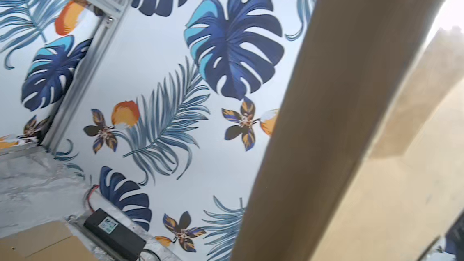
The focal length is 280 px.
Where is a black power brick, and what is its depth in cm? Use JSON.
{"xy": [105, 227], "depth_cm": 63.2}
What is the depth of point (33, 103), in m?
0.671
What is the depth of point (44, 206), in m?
0.599
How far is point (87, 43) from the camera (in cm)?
70.7
